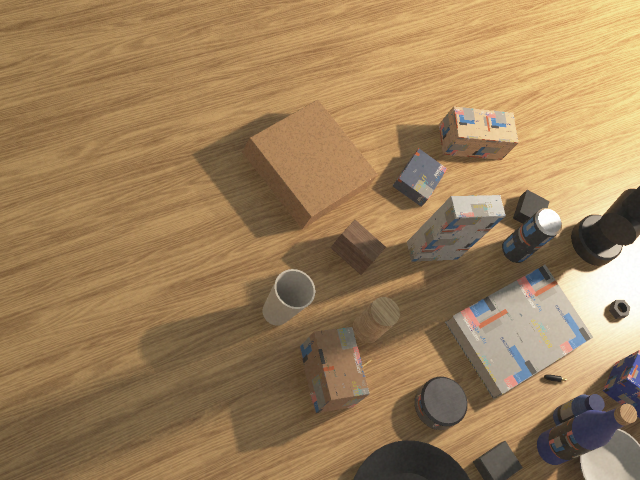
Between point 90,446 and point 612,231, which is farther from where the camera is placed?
point 612,231

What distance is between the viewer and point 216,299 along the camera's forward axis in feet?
5.567

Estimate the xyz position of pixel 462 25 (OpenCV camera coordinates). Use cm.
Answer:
(29.2, -44.0, 211.7)

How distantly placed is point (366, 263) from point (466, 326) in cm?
20.7

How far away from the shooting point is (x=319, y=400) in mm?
1646

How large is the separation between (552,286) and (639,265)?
23.8 centimetres

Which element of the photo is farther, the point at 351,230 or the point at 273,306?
the point at 351,230

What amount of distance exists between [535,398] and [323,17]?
826mm

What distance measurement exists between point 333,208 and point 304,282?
216 mm

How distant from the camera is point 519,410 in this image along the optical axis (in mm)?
1793

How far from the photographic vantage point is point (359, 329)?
1.730 meters

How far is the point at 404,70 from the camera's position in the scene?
2.020 meters

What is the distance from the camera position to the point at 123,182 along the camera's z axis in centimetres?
173.0

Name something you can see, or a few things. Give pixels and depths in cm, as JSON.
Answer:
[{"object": "cup", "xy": [291, 293], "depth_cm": 169.9}, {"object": "box", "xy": [334, 369], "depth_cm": 162.5}]

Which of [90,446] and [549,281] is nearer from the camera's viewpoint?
[90,446]

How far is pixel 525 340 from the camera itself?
1816 millimetres

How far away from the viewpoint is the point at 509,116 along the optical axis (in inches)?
77.37

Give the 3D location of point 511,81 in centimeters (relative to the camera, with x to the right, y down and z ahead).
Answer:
(38.9, -32.2, 209.7)
